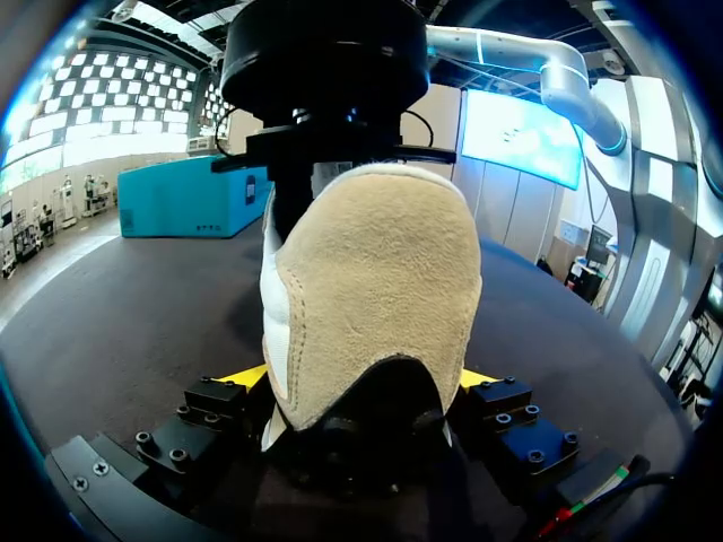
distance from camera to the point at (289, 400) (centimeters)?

6.6 centimeters

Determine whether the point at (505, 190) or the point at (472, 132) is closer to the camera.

The point at (472, 132)

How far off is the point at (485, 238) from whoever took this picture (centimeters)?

60.7 centimeters

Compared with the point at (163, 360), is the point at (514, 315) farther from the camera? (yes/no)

Yes

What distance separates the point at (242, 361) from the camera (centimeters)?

13.9 centimeters

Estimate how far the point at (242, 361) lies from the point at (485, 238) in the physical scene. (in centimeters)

65.9 centimeters

